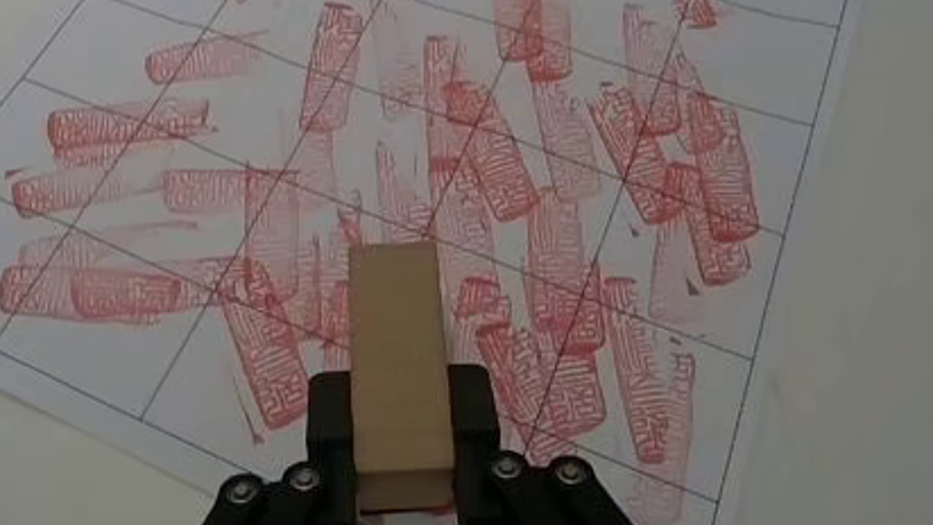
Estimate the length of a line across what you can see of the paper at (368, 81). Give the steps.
True size ≈ 20.5 cm
Endpoints: (65, 7), (800, 188)
Size in pixels = sqrt((800 - 65)^2 + (188 - 7)^2) = 757 px
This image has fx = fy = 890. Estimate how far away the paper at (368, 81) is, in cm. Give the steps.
Distance = focal length * true size / size in pixels = 890 * 20.5 / 757 = 24.1 cm
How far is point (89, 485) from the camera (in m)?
0.19
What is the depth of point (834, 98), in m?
0.23
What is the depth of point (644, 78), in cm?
23.8
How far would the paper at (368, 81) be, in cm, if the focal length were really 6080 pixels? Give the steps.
Distance = focal length * true size / size in pixels = 6080 * 20.5 / 757 = 164.6 cm
